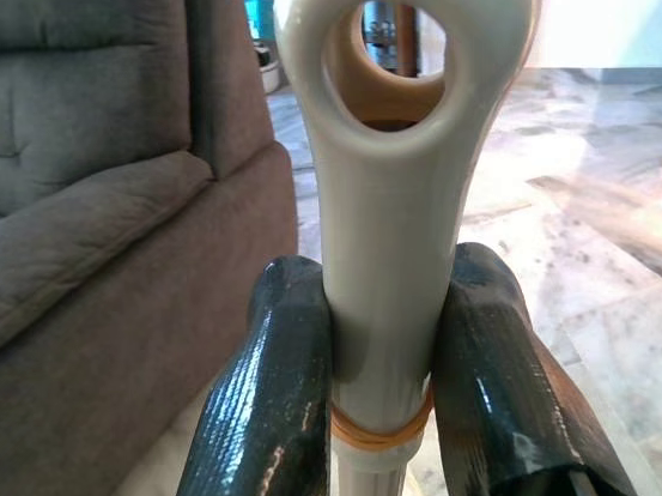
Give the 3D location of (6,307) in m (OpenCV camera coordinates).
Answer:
(-0.393, 0.072, 0.598)

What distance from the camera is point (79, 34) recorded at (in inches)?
32.78

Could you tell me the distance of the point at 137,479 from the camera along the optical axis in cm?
92.8

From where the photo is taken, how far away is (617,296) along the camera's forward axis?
1.140 metres

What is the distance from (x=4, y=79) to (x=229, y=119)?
43.0cm

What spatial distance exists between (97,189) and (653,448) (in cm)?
103.7

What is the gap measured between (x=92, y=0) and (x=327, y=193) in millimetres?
930

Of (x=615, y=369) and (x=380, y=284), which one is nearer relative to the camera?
(x=380, y=284)

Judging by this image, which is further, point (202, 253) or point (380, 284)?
point (202, 253)

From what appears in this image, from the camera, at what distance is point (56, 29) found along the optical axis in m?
0.845

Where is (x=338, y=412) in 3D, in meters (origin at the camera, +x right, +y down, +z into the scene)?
(0.001, 0.033, 0.097)

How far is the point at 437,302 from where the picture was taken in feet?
0.254

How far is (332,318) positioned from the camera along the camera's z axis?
0.081m

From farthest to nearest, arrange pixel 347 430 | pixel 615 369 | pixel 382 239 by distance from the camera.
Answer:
pixel 615 369
pixel 347 430
pixel 382 239

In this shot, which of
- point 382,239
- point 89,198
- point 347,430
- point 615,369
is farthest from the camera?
point 615,369

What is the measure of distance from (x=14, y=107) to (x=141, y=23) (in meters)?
0.314

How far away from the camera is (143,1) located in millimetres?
813

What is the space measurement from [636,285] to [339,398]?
1.295 meters

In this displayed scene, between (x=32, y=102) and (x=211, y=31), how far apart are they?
1.138 feet

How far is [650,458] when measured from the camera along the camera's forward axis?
0.818m

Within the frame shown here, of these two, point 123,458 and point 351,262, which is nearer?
point 351,262

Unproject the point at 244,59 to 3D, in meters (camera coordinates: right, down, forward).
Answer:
(-0.165, -0.359, 0.937)

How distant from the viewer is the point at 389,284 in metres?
0.072
